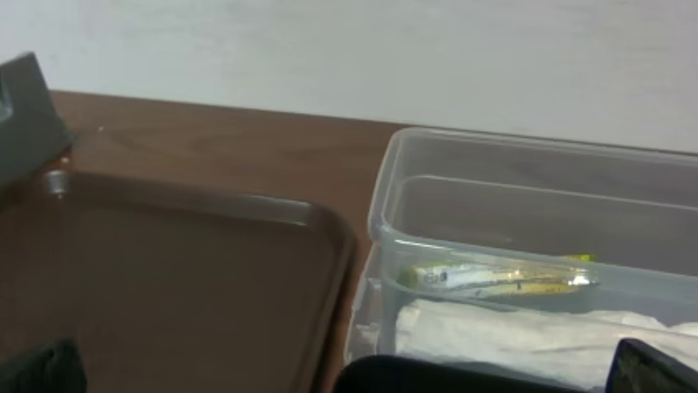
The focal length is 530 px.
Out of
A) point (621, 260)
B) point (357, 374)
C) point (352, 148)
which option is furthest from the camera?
point (352, 148)

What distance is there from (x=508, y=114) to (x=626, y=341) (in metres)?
0.530

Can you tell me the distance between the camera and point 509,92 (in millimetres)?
581

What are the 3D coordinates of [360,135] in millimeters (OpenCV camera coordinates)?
(12, -67, 586)

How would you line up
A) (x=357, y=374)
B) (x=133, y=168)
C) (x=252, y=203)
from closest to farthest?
1. (x=357, y=374)
2. (x=252, y=203)
3. (x=133, y=168)

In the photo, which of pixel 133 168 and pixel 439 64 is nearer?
pixel 133 168

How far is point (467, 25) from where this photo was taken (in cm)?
55.2

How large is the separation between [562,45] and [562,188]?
26.3cm

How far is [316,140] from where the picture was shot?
22.40 inches

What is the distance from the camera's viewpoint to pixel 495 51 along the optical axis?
1.839ft

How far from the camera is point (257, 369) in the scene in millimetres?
304

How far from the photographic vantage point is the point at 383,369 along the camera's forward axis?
0.861 feet

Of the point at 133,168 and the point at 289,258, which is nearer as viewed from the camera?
the point at 289,258

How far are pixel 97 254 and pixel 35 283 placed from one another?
0.147 ft

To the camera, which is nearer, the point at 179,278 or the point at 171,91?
the point at 179,278

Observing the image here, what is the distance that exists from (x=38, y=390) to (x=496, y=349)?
0.769 ft

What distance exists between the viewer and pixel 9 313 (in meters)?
0.328

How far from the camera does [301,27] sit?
0.579 metres

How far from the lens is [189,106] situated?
0.638 meters

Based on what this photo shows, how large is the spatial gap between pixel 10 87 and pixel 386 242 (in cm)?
38.5

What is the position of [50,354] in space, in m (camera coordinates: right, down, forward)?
(-0.049, 0.026, 0.085)

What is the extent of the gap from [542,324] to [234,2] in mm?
457

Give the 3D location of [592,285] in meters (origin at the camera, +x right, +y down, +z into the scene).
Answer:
(0.156, 0.057, 0.345)
